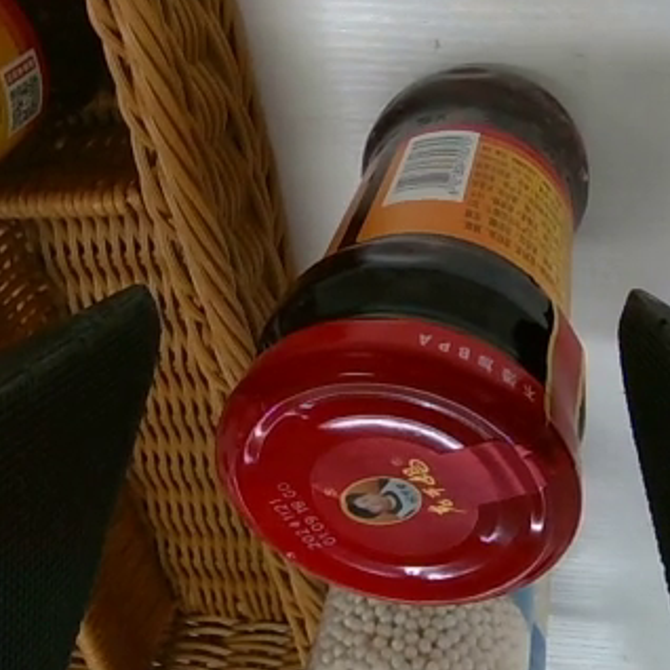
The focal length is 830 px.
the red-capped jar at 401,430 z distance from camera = 14cm
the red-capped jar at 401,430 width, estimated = 6cm
